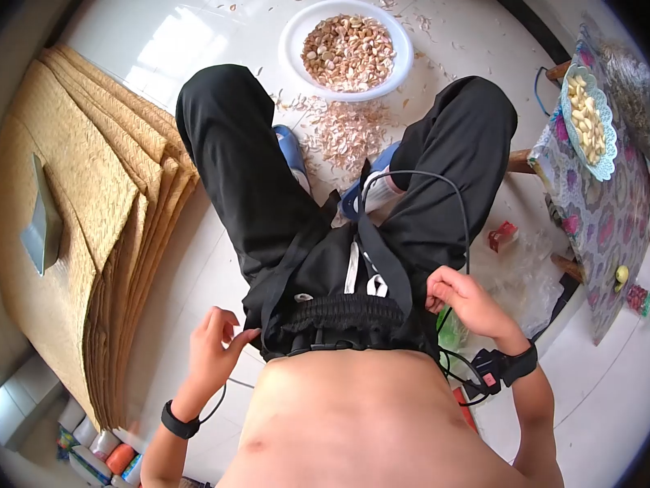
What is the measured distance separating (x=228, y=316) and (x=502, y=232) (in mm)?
789

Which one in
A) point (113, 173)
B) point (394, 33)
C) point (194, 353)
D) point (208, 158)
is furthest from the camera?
point (113, 173)

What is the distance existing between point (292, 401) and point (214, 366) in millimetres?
121

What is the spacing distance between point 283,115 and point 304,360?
0.624 metres

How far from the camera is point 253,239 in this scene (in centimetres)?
32.6

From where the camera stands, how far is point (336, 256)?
31.7 centimetres

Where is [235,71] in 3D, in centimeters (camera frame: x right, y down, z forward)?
(-12.6, -25.3, 28.3)

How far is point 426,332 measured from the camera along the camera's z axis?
27.0cm

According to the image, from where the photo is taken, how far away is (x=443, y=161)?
32.0cm

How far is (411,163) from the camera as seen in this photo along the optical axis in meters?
0.426

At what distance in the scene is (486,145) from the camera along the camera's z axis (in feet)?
0.898

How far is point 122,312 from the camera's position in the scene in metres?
0.712

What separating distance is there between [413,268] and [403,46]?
578 mm

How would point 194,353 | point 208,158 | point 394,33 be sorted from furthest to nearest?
point 394,33 > point 208,158 > point 194,353

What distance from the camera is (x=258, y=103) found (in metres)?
0.318

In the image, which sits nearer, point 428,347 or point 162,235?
point 428,347

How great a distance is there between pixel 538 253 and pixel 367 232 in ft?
2.666

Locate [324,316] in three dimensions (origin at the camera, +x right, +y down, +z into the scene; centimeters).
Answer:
(-0.1, 8.0, 27.1)

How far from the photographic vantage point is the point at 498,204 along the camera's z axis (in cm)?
64.9

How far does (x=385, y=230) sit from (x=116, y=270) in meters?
0.877

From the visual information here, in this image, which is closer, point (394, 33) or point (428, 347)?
point (428, 347)

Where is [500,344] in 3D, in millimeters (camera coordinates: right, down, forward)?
(215, 119, 230)

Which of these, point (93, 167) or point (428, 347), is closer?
point (428, 347)
